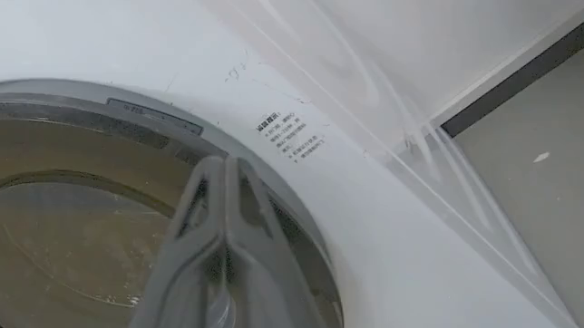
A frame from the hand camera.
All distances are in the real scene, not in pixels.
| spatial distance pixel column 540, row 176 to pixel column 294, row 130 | 58 cm |
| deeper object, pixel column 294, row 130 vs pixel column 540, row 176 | Pixel column 540, row 176 |
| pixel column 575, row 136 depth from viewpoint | 77 cm |
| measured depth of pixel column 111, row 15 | 29 cm |
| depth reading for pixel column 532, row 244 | 71 cm |
